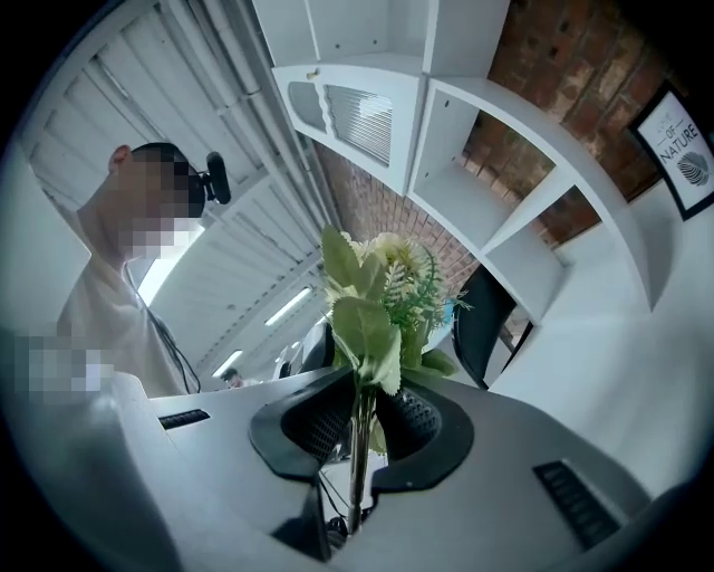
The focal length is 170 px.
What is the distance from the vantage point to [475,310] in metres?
0.367

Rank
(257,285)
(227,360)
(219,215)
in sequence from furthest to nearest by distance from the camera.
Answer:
(227,360), (257,285), (219,215)

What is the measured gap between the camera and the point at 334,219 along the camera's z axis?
230.1cm

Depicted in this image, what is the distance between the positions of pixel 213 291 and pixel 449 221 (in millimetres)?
2965

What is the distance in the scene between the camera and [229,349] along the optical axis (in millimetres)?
2979

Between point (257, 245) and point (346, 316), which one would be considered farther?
point (257, 245)

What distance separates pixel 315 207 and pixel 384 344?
204.8cm

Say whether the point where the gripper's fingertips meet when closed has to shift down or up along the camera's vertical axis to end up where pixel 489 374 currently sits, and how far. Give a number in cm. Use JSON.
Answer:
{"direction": "down", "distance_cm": 49.5}

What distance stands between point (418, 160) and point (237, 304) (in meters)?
3.424

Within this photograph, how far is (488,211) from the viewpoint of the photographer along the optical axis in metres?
0.375

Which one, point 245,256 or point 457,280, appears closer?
point 457,280

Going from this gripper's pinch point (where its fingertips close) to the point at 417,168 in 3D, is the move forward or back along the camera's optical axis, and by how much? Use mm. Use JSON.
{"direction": "forward", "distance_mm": 216}

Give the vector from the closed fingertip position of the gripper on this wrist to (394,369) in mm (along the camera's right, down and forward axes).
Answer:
(22, -9, -25)

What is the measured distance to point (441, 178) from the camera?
405 millimetres

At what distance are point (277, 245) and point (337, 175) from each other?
5.075 feet

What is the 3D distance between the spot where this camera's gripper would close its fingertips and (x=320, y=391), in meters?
0.038

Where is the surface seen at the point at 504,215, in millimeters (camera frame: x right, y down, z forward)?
(389, -195, 371)

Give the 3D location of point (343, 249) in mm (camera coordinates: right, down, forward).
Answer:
(-14, -22, 103)

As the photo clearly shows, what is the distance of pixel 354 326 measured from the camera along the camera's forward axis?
94mm

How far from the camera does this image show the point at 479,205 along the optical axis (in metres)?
0.381

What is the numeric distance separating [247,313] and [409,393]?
3853mm

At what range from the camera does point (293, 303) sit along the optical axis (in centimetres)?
329.6

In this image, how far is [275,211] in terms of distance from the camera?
1.892 meters

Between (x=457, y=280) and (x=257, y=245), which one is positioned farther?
(x=257, y=245)

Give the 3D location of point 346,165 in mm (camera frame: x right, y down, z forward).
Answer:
(-143, -892, 1108)

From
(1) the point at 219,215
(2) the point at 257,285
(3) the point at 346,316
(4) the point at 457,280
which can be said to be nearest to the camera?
(3) the point at 346,316

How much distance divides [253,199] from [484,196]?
2.078 metres
